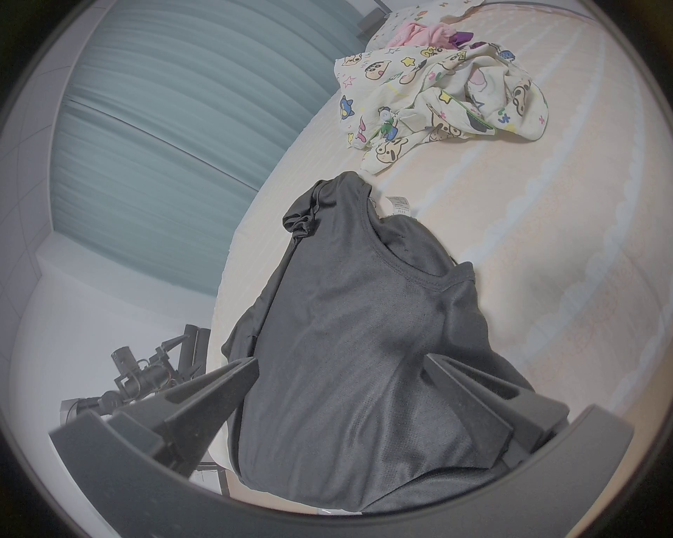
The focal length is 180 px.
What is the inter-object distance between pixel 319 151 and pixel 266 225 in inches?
11.84

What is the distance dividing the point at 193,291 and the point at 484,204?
2.802m

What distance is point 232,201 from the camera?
1.464 m

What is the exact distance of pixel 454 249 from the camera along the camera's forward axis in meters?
0.135

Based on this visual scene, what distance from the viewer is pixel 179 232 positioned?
1476 millimetres

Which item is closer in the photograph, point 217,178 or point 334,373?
point 334,373

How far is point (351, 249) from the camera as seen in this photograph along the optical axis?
217mm

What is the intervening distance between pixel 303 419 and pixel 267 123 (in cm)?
166.2

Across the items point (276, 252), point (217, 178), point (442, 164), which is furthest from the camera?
point (217, 178)

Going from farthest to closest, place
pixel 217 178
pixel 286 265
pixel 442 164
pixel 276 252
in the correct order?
pixel 217 178
pixel 276 252
pixel 286 265
pixel 442 164

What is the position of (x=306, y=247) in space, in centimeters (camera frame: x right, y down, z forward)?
(-5.1, -3.9, 31.1)

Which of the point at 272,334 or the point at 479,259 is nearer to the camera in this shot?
the point at 479,259

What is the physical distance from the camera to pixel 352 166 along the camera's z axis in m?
0.305

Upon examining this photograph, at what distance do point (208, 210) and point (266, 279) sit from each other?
1.566 metres

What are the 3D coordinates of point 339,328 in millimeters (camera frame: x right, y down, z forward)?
(4, 62, 189)

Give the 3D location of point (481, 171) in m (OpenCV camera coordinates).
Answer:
(0.139, -0.094, 0.131)

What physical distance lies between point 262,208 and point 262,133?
89.0cm

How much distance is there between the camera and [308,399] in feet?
0.591

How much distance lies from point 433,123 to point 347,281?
0.655 ft

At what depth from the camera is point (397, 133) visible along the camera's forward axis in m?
0.203

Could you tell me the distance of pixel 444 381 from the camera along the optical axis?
67 millimetres

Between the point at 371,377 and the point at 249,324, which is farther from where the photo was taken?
the point at 249,324

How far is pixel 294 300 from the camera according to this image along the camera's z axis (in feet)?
0.916
